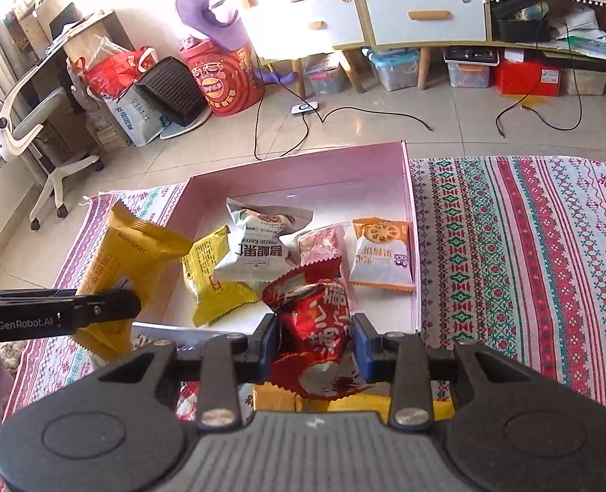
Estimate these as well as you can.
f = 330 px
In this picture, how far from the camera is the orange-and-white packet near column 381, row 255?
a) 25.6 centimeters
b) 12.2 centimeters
a
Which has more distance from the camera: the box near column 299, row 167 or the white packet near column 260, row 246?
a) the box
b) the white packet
a
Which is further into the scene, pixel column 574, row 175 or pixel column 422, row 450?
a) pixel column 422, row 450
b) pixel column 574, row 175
b
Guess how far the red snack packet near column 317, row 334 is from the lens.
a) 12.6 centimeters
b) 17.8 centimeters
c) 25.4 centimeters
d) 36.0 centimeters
a
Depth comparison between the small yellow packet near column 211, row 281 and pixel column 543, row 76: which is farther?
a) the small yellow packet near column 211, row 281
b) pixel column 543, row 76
b
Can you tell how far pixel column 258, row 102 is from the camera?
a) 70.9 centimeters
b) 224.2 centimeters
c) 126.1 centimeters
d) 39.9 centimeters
c
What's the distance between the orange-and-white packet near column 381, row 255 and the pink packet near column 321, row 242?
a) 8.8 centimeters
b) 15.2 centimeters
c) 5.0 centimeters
c
